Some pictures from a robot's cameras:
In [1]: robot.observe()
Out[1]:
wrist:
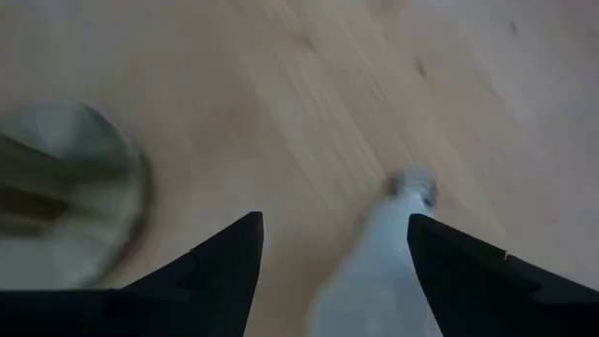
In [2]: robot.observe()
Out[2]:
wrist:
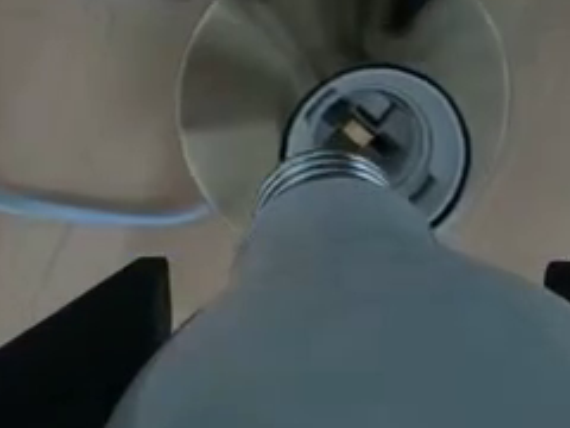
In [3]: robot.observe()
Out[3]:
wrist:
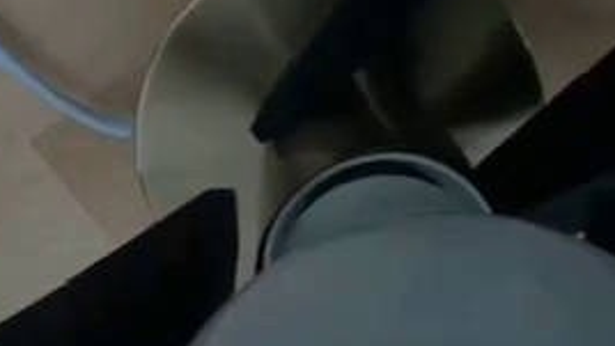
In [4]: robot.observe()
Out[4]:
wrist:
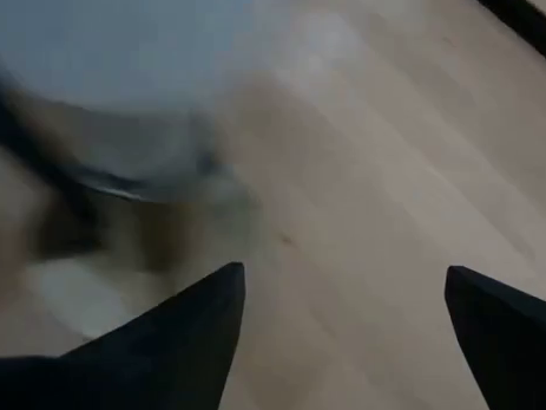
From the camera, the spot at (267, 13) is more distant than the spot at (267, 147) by 2.5 in.
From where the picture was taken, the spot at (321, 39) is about 11.2 in away.
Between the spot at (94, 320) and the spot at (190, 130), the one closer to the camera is the spot at (94, 320).
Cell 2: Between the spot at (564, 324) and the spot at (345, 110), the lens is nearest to the spot at (564, 324).
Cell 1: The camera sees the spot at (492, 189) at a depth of 6.5 in.
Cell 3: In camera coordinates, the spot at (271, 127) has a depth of 5.4 in.
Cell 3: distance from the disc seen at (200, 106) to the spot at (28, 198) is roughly 2.0 in
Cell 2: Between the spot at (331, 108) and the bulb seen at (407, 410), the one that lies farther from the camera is the spot at (331, 108).
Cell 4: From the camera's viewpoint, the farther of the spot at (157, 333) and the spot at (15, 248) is the spot at (15, 248).
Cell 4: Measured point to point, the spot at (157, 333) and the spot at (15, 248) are 5.6 in apart.
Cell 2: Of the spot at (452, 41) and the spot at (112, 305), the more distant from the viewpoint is the spot at (452, 41).
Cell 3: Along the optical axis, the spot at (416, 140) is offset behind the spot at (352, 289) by 2.3 in.
